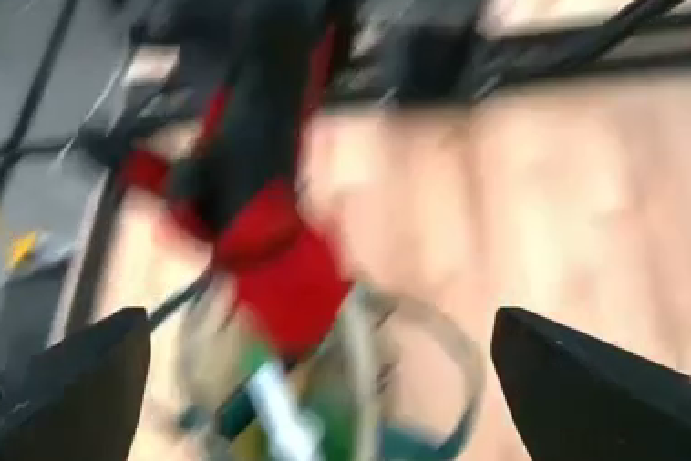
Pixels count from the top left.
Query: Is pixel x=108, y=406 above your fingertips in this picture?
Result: no
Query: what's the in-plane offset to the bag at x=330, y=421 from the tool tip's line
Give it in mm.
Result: right 27 and down 193
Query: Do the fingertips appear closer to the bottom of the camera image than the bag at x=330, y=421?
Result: no
